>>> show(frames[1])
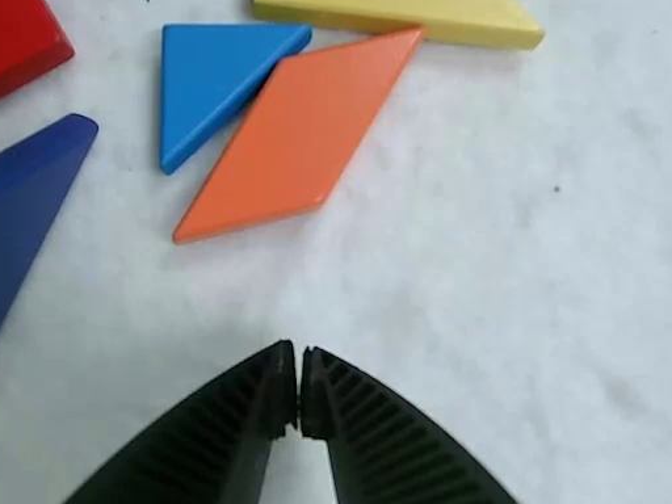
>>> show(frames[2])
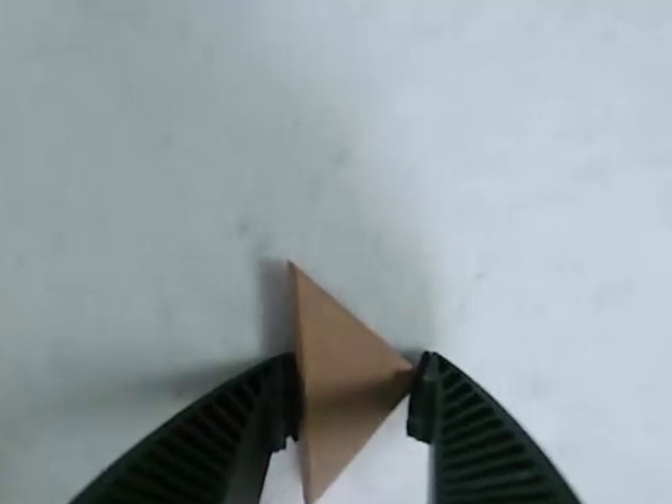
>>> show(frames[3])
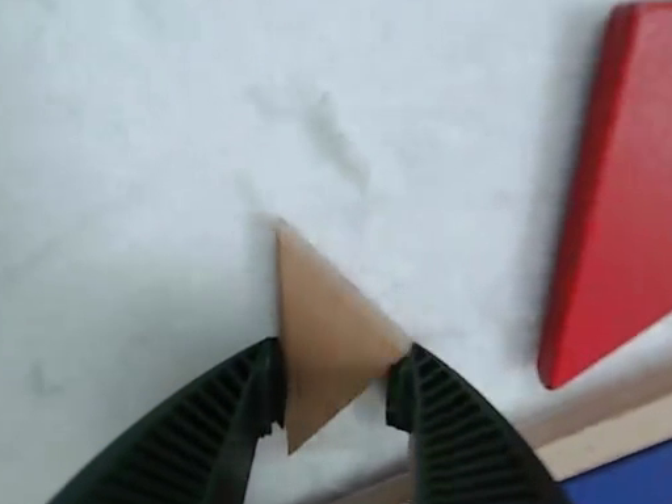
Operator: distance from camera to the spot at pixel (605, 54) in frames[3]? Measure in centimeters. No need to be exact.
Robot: It's 11 centimetres away.
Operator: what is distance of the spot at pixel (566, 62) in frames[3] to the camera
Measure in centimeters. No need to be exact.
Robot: It's 11 centimetres away.
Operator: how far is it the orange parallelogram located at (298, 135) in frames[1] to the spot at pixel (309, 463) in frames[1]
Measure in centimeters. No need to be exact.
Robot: The distance is about 7 centimetres.
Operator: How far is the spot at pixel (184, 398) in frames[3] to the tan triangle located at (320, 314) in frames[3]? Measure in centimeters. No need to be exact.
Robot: roughly 3 centimetres
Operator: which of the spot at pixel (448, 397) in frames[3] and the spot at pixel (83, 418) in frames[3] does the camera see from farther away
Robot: That's the spot at pixel (83, 418) in frames[3].
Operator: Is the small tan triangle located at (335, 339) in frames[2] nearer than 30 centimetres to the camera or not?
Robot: Yes.
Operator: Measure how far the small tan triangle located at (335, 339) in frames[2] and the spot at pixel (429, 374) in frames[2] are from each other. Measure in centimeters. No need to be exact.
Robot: Estimated: 2 centimetres.
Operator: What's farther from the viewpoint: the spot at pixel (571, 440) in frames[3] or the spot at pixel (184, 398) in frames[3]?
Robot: The spot at pixel (571, 440) in frames[3] is further.
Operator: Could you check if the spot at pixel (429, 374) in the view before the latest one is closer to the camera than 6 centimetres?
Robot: No.
